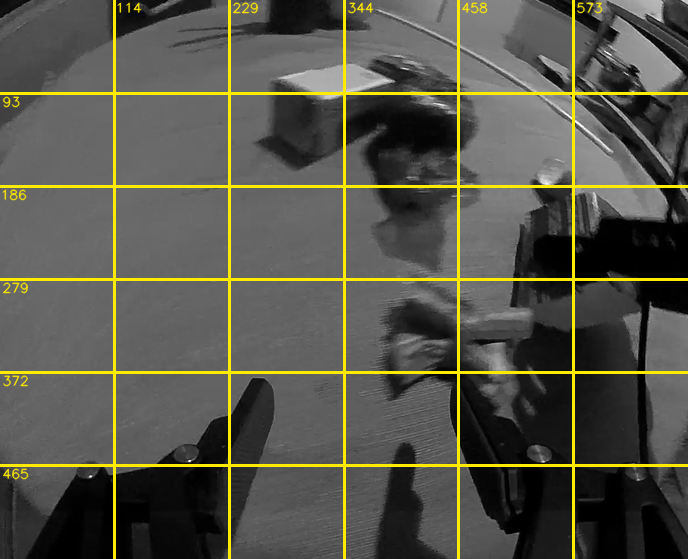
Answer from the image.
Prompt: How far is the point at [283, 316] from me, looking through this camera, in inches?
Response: 6.7 inches

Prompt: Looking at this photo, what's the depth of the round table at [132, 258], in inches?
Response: 6.8 inches

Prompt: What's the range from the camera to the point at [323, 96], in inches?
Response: 8.0 inches

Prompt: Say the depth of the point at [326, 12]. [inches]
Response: 15.9 inches

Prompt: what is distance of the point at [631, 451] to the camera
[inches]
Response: 5.9 inches

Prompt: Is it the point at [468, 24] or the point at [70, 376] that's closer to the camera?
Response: the point at [70, 376]

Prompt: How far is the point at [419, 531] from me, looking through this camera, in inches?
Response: 4.8 inches

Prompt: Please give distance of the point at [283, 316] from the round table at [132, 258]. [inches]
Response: 3.8 inches

